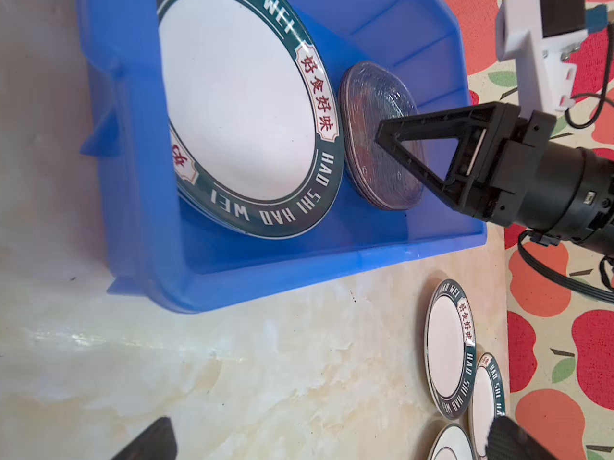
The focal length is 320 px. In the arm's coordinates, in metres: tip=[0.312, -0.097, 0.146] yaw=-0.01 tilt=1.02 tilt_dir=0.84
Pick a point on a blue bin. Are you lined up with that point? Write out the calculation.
Blue bin: pixel (374, 12)
Where the gripper would land if it went straight down: (153, 382)
Offset right in the image ≈ 0.147 m
Offset up in the image ≈ 0.312 m
Image right, in the arm's axes = (cos(yaw), sin(yaw)) = (cos(-0.01), sin(-0.01)) = (1.000, -0.010)
Image up, in the arm's axes = (-sin(yaw), cos(yaw)) = (0.010, 1.000)
Move = offset right × image right + offset up × image up = 0.147 × (1.000, -0.010) + 0.312 × (0.010, 1.000) = (0.150, 0.311) m
Goal = tip + move = (0.312, -0.097) + (0.150, 0.311) = (0.462, 0.214) m
Distance to move = √(0.150² + 0.311²) = 0.345 m
Lined up (within 0.02 m)? 0.345 ≥ 0.02, so no
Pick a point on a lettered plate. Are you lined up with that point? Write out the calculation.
Lettered plate: pixel (251, 104)
Where the gripper would land if it went straight down: (153, 382)
Offset right in the image ≈ 0.040 m
Offset up in the image ≈ 0.178 m
Image right, in the arm's axes = (cos(yaw), sin(yaw)) = (cos(-0.01), sin(-0.01)) = (1.000, -0.010)
Image up, in the arm's axes = (-sin(yaw), cos(yaw)) = (0.010, 1.000)
Move = offset right × image right + offset up × image up = 0.040 × (1.000, -0.010) + 0.178 × (0.010, 1.000) = (0.042, 0.178) m
Goal = tip + move = (0.312, -0.097) + (0.042, 0.178) = (0.354, 0.081) m
Distance to move = √(0.042² + 0.178²) = 0.183 m
Lined up (within 0.02 m)? 0.183 ≥ 0.02, so no
